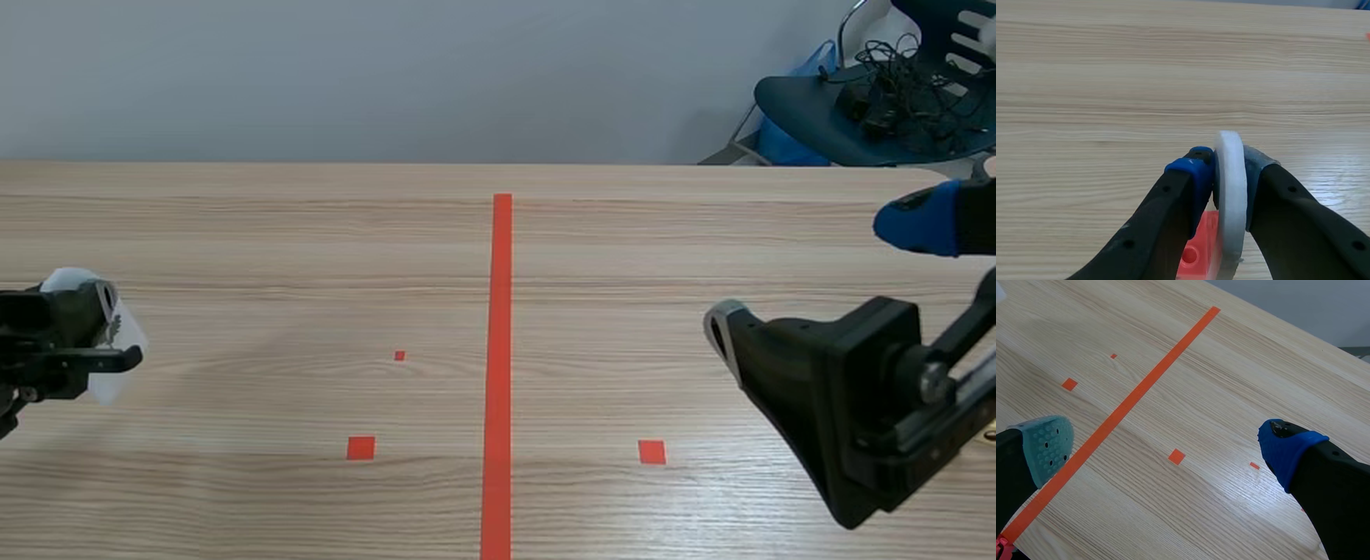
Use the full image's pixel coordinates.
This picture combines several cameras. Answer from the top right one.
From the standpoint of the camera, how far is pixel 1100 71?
1.025 ft

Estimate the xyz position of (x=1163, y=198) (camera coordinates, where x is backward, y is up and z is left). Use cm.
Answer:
(-10.5, -2.1, 0.7)

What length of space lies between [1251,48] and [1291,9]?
126mm

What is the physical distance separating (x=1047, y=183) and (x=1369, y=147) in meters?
0.296

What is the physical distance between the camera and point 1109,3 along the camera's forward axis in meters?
0.389

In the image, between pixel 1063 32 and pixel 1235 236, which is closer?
pixel 1235 236

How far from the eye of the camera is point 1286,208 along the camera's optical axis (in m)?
0.102

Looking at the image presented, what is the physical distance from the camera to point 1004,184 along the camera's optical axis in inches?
9.18

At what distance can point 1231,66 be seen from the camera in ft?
1.076

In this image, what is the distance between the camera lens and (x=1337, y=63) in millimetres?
343

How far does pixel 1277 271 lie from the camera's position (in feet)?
0.359

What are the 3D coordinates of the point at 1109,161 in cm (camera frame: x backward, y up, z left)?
(-24.8, -1.9, 6.3)

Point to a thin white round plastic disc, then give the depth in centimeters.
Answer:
(1230,221), 11.3 centimeters

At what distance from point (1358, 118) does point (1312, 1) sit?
1149 mm

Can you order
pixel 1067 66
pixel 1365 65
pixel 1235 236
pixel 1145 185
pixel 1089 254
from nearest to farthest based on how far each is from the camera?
pixel 1235 236 → pixel 1089 254 → pixel 1145 185 → pixel 1067 66 → pixel 1365 65

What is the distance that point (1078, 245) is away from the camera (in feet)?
0.681

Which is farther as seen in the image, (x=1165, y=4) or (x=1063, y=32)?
(x=1165, y=4)

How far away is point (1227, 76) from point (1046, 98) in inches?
7.46
